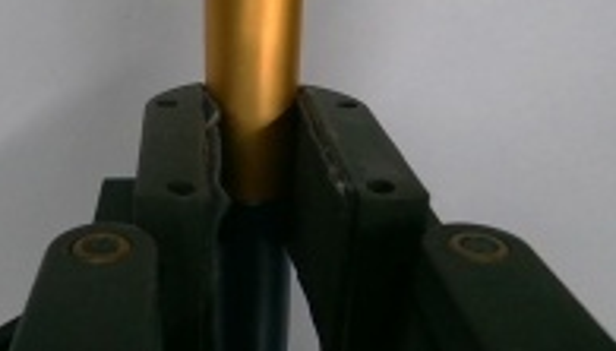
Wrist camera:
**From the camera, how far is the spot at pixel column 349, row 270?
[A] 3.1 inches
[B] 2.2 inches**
[A]

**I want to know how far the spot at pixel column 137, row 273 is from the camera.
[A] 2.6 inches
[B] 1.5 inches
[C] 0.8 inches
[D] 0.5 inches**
[A]

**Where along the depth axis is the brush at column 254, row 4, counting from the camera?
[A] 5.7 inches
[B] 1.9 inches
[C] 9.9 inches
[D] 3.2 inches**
[D]

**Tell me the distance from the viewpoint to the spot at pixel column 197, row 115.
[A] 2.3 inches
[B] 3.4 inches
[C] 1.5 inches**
[B]

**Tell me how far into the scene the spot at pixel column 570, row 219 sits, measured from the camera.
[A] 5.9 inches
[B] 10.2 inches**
[A]

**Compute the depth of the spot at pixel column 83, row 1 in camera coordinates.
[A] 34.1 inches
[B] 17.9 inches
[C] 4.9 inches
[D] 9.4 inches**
[C]

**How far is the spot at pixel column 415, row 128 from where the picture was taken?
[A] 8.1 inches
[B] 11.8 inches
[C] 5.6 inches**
[C]

